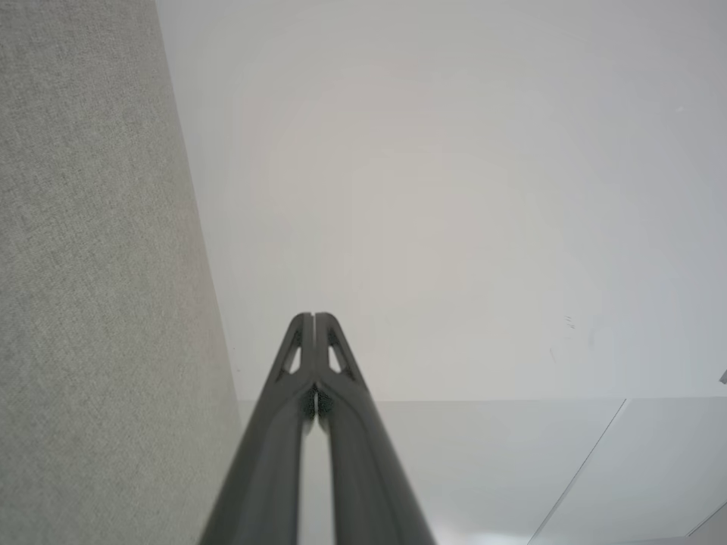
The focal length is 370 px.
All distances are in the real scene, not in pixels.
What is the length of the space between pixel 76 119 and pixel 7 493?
0.164 m

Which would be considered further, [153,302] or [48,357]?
[153,302]

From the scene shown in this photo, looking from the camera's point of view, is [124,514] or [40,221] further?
[124,514]

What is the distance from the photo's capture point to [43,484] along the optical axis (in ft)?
0.469

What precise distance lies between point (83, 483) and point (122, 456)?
29mm

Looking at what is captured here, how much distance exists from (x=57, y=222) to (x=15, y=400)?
0.076 meters

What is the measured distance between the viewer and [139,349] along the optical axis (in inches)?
8.39

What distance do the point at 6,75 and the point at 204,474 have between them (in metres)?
0.316

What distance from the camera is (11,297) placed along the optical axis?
126 mm

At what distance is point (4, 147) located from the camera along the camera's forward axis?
0.396 ft

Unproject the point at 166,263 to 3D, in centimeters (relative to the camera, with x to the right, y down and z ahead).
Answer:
(-13.8, -0.6, 24.6)

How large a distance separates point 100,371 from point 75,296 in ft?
0.145

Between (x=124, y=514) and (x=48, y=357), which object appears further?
(x=124, y=514)

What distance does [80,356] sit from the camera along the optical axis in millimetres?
163

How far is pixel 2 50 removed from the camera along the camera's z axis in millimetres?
118

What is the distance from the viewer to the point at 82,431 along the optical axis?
0.165 meters

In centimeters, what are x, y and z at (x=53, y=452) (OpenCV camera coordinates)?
(-13.7, 8.1, 14.8)

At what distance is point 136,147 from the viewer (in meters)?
0.211

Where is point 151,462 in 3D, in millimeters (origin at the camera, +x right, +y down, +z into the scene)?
(-137, 123, 226)

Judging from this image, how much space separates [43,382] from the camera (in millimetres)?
142

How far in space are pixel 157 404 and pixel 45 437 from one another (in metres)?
0.091
